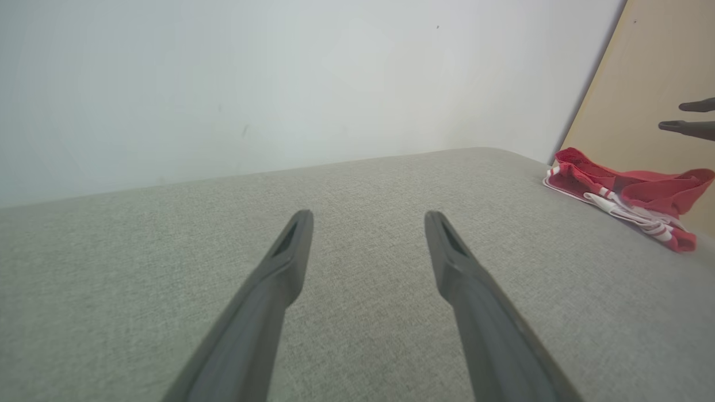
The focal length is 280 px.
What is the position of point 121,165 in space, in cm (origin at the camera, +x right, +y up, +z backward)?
(-31.7, 4.7, -36.7)

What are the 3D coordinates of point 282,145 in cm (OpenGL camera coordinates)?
(-13.2, 9.8, -49.1)

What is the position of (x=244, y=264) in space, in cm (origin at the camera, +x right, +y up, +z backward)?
(-6.9, -3.8, -17.3)

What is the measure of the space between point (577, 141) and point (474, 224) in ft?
3.79

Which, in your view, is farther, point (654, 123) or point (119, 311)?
point (654, 123)

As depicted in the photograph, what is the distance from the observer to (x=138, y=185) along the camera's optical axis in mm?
391

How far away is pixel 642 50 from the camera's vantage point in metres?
0.85

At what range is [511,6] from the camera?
25.60 inches

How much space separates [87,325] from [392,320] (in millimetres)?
144

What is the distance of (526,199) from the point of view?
33.4cm

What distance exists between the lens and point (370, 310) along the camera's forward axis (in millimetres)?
157

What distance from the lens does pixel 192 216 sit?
21.3 centimetres

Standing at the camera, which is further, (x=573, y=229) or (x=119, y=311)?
(x=573, y=229)

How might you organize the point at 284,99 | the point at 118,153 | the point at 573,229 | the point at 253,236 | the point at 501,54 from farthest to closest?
the point at 501,54 → the point at 284,99 → the point at 118,153 → the point at 573,229 → the point at 253,236

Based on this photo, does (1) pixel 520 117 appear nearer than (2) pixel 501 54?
No

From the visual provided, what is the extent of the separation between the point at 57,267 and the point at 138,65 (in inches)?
11.44

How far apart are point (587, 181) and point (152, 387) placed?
45.2 cm

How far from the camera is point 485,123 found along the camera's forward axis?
0.81 meters

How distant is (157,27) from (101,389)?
1.267 feet

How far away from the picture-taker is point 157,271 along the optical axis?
6.23 inches

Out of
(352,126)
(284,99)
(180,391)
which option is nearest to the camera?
(180,391)

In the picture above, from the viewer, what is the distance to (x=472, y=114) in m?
0.76

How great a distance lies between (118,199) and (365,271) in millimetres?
211
